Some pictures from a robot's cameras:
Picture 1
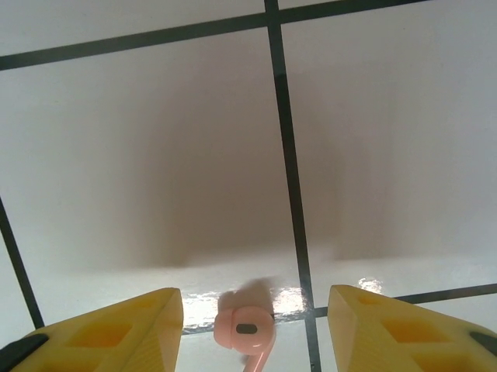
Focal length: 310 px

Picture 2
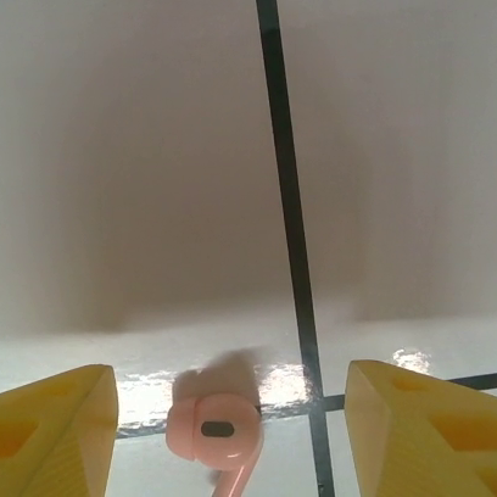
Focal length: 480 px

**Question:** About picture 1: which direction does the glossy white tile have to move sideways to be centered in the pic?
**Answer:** left

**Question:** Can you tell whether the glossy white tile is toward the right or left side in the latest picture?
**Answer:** right

